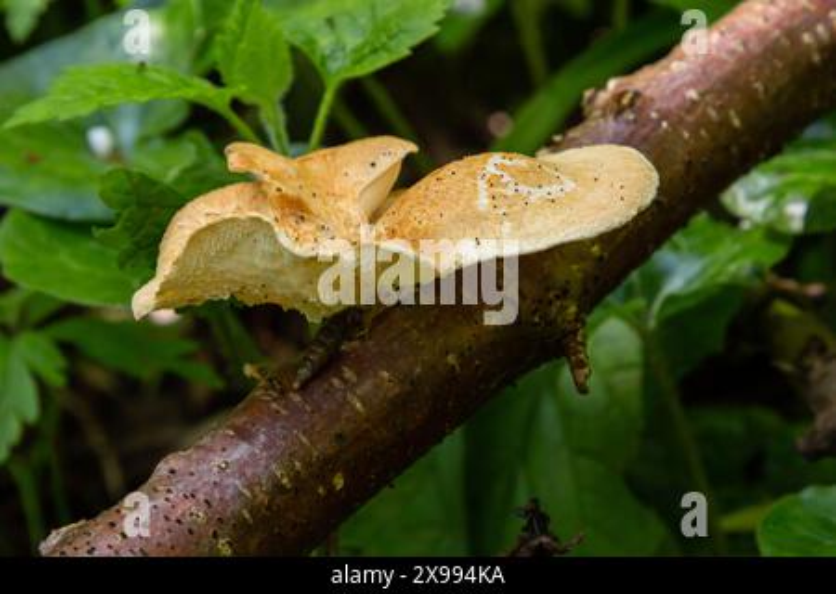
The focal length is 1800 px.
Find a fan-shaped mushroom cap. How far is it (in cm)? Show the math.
Position in the image: (350, 197)
Opposite edges: (160, 253), (654, 179)
Span in pixels = √((654 - 160)² + (253 - 179)²) = 500 px
Actual span ≈ 8.0 cm
Distance = focal length · actual span / span in pixels = 1800 · 8.0 / 500 = 28.8 cm
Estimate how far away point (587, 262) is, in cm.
31.2
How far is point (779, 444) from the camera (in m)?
0.41
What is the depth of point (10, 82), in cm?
41.9
